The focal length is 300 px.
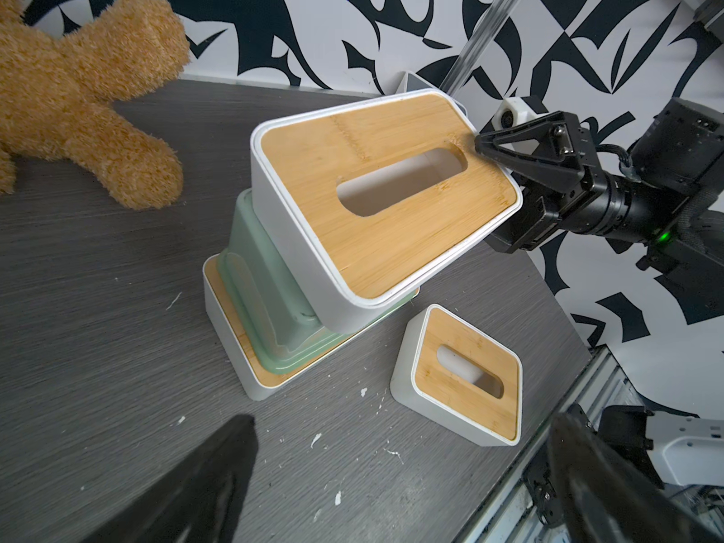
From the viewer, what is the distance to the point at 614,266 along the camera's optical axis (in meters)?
0.607

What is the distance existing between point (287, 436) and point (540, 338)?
504mm

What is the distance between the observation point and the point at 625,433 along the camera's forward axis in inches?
14.42

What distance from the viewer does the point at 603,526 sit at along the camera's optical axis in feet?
0.235

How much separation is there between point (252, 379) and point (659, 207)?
38.8cm

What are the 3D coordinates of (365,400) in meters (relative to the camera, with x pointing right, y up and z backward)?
(0.008, -0.154, -0.397)

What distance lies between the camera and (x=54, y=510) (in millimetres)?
270

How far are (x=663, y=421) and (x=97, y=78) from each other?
0.734m

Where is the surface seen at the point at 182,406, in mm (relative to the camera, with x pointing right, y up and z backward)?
(-174, -124, -326)

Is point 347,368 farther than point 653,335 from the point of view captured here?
No

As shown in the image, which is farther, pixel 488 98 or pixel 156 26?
pixel 488 98

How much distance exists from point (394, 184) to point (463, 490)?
1.287 ft

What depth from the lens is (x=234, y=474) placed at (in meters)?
0.091

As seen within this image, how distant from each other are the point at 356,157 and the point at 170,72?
28.3 centimetres

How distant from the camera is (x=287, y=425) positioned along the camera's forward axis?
352mm

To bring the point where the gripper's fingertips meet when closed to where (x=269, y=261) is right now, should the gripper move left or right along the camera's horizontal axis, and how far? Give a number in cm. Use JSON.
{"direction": "left", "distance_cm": 7.1}

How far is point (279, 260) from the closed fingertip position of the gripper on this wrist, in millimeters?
141

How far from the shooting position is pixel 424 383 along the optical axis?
372 mm

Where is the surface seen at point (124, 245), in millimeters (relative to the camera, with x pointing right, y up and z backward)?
(-259, 27, -368)

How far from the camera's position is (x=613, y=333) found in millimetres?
640

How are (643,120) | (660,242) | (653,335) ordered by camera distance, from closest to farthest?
(660,242) → (643,120) → (653,335)

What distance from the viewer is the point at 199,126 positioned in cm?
47.3

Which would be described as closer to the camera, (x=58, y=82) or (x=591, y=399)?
(x=58, y=82)

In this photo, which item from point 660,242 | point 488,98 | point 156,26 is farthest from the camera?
point 488,98

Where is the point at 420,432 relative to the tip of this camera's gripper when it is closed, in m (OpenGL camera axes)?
(0.070, -0.154, -0.310)

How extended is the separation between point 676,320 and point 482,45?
727 mm

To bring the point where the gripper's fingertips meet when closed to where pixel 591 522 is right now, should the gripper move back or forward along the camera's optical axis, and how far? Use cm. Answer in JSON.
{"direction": "back", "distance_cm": 2.2}
